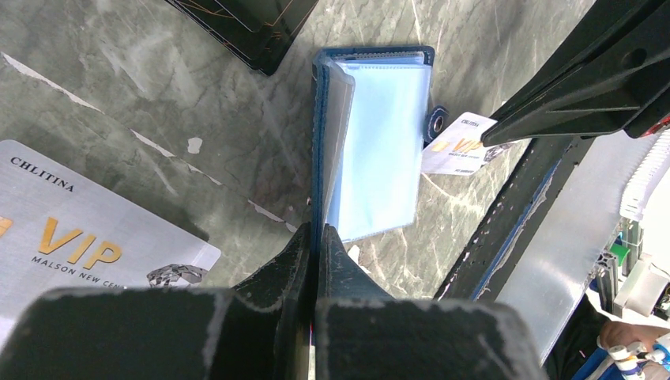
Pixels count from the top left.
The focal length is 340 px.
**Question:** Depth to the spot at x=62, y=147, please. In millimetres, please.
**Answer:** 117 mm

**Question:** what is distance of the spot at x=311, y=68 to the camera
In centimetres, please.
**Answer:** 16.4 cm

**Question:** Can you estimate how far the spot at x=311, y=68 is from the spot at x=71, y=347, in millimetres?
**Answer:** 153 mm

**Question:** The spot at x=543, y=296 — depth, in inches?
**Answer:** 20.8 in

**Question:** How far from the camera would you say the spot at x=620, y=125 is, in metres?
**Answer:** 0.201 m

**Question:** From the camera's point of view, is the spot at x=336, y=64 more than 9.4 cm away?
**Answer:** yes

